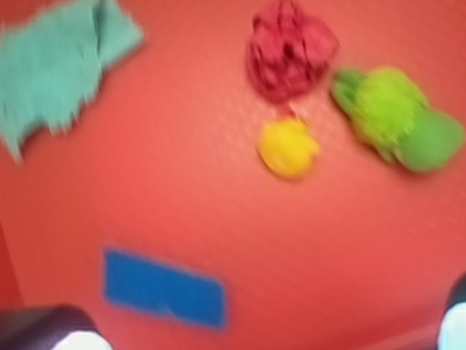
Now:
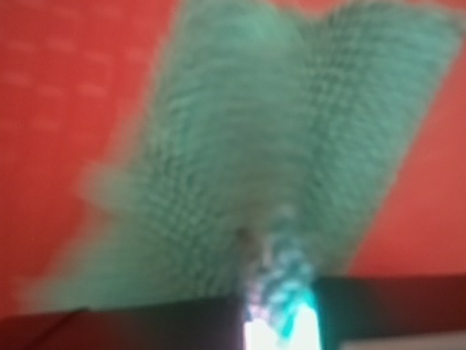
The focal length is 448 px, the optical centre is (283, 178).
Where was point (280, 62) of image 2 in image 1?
[118, 14]
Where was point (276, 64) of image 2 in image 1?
[116, 14]
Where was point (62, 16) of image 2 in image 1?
out of view
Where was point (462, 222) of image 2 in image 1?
[165, 89]
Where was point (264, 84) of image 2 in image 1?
[110, 19]
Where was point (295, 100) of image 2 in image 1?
[118, 27]
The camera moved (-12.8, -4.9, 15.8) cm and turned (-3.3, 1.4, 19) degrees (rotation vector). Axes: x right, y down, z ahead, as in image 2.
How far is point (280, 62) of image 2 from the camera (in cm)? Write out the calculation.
Match in image 1: (118, 14)
Lens distortion: small
Without the rotation = (118, 14) rotated by (3.3, -1.4, -19) degrees = (52, 50)
Shift in x = 52 - 280 = -228 px
Pixels from centre = 52 - 283 = -231 px
Depth = (focal length * move right - pixels from centre * move ahead) / shift = (448 * (-12.8) - (-231) * 15.8) / (-228) = (-5734.4 - (-3649.8)) / (-228) = -2084.6 / (-228) = 9.1 cm
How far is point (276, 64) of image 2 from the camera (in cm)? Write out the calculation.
Match in image 1: (116, 14)
Lens distortion: small
Without the rotation = (116, 14) rotated by (3.3, -1.4, -19) degrees = (50, 50)
Shift in x = 50 - 276 = -226 px
Pixels from centre = 50 - 283 = -233 px
Depth = (focal length * move right - pixels from centre * move ahead) / shift = (448 * (-12.8) - (-233) * 15.8) / (-226) = (-5734.4 - (-3681.4)) / (-226) = -2053 / (-226) = 9.1 cm
